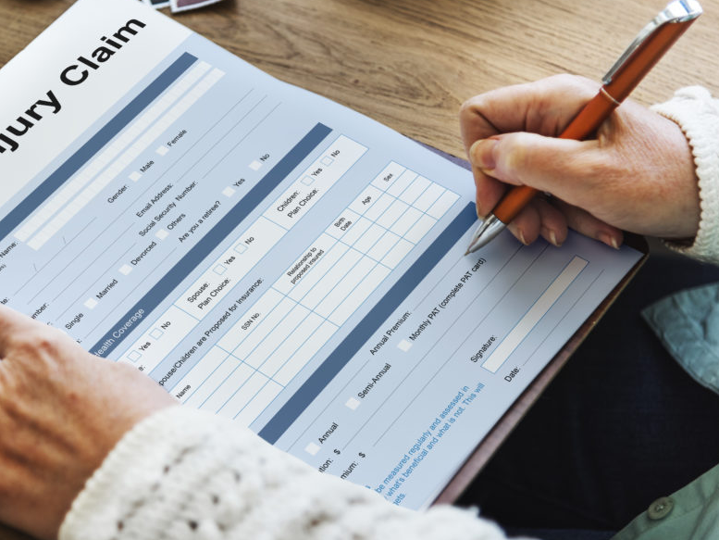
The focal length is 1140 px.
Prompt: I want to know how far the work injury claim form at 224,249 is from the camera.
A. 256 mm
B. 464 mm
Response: B

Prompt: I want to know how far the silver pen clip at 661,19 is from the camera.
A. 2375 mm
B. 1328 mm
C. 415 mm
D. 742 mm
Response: C

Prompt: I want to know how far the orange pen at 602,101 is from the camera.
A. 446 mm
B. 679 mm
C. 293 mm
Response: A

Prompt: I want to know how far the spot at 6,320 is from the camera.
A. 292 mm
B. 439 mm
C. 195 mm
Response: B

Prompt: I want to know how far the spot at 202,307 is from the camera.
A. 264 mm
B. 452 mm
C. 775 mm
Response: B

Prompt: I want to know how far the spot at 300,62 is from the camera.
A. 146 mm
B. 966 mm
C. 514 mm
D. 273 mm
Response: C

